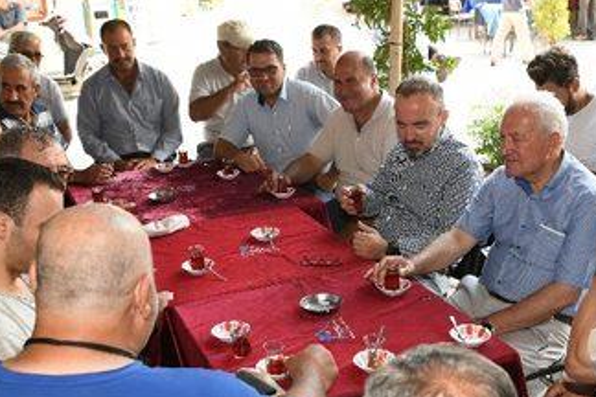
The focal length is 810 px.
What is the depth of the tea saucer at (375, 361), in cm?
304.9
